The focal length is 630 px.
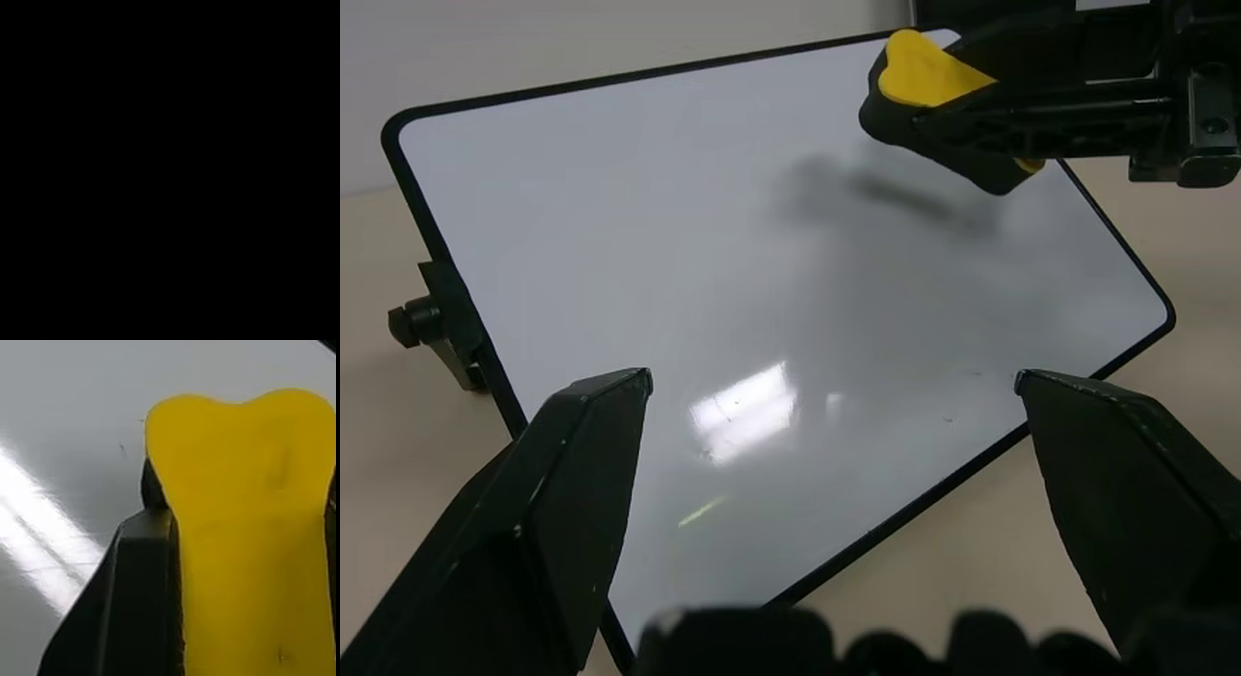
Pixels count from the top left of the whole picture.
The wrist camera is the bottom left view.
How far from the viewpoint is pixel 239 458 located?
0.336 feet

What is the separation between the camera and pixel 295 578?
3.63 inches

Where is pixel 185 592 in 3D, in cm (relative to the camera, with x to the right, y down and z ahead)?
(0.3, 1.2, 9.1)

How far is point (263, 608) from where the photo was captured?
90 mm

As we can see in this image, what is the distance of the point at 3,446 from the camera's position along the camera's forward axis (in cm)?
15.1

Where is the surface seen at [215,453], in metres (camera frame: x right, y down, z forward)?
(0.008, -0.009, 0.103)

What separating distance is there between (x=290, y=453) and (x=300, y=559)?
0.062 ft

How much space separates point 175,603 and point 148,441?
0.035 metres

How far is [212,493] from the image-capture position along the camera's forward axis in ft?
0.326

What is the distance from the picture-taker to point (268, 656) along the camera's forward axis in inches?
3.43

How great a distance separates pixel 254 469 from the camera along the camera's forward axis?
0.101 metres

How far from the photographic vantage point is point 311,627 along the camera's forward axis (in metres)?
0.089

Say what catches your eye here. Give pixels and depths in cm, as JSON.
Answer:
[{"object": "eraser", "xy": [247, 544], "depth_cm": 9.5}]
